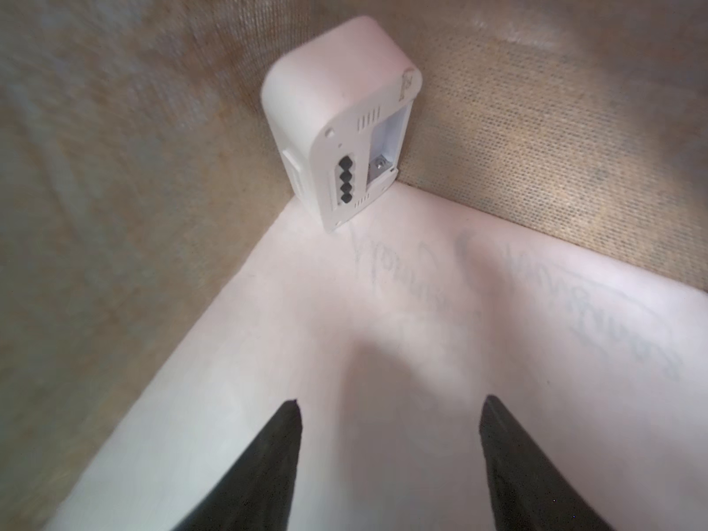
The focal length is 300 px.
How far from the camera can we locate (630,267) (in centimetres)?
15.1

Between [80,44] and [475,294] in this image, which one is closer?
[80,44]

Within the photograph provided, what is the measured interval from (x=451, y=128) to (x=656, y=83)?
0.081m

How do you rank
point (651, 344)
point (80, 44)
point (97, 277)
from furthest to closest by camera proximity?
point (651, 344)
point (97, 277)
point (80, 44)

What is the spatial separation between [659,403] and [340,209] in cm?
16.9

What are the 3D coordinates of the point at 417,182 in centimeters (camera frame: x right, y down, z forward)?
(4.1, -4.9, 18.4)

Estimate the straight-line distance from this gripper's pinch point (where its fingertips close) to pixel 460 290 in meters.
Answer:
0.087

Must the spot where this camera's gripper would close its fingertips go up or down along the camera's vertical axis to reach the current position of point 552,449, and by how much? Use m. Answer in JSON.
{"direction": "down", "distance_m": 0.027}

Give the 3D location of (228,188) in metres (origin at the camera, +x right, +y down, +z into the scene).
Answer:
(-0.055, -0.033, 0.139)

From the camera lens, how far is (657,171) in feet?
0.389

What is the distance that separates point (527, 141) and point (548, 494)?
5.40 inches

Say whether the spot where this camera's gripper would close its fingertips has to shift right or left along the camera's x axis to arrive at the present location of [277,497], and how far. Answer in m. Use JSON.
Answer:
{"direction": "left", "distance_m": 0.030}

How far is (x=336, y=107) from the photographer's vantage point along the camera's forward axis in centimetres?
10.7

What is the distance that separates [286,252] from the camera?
0.539 ft

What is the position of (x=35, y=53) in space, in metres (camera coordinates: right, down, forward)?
(-0.069, -0.043, 0.071)

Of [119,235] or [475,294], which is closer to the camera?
[119,235]

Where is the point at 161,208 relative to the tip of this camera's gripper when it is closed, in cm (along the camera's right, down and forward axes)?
(-7.8, -6.8, 1.8)

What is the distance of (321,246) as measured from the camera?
16.6 cm

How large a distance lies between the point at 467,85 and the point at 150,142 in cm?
13.1

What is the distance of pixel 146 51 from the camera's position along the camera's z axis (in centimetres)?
8.9

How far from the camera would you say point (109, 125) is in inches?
3.47

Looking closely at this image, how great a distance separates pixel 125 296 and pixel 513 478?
13.5cm

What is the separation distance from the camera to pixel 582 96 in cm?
11.6

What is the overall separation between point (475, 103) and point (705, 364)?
0.518 ft

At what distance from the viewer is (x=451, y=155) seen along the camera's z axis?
163 mm

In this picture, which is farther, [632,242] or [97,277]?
[632,242]

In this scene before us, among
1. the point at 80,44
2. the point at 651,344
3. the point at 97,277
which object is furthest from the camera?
the point at 651,344
